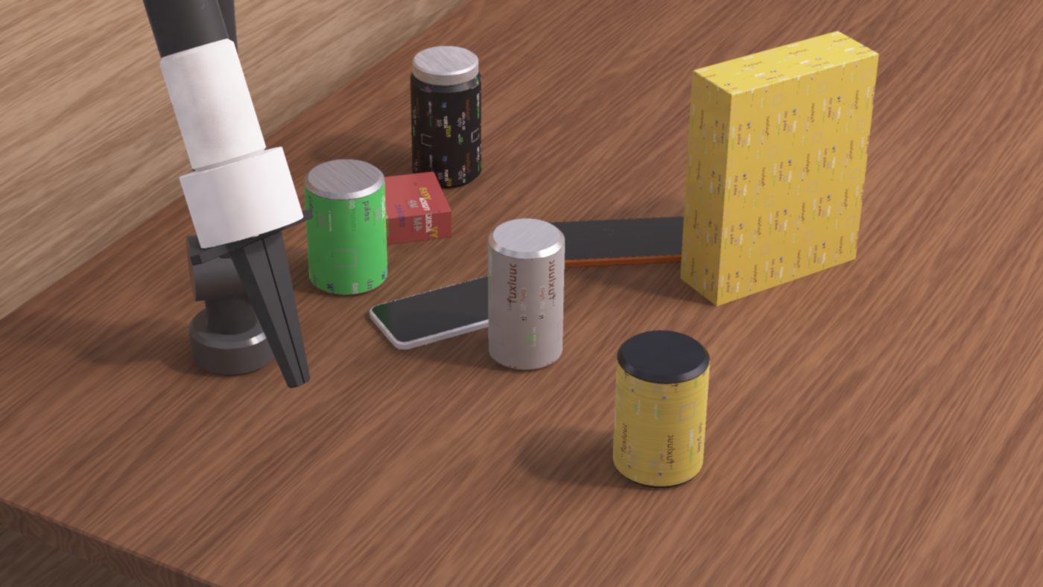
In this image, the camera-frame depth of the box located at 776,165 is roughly 1.80 metres.
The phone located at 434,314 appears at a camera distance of 1.81 metres.
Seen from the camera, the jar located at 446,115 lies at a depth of 1.98 metres.
